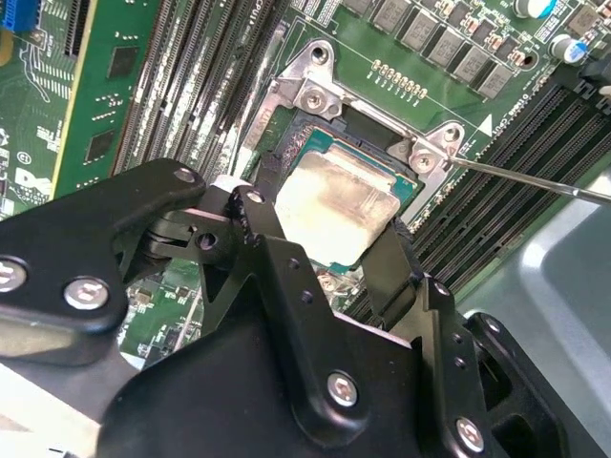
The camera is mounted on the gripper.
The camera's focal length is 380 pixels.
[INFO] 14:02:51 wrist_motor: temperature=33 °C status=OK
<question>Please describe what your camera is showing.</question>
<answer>Black gripper fingers are positioned around a silver-topped chip at a socket on a green circuit board, with rows of long dark slots on either side.</answer>
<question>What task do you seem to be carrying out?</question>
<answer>I seem to be placing a processor into a motherboard socket or removing it from one.</answer>
<question>Estimate the camera's range to the spot at (609, 166). [cm] Return JSON.</question>
<answer>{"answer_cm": 14.5}</answer>
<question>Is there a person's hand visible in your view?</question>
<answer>No, there isn't.</answer>
<question>Find the distance between the spot at (187, 330) and the camera. [cm] Return JSON.</question>
<answer>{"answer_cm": 20.2}</answer>
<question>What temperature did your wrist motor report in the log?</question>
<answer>33 °C</answer>
<question>which one is more distant the spot at (496, 112) or the spot at (74, 270)
Return JSON.</question>
<answer>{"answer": "spot at (496, 112)"}</answer>
<question>what depth is the cpu at (333, 202) at
[cm] Return JSON.</question>
<answer>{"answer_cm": 14.1}</answer>
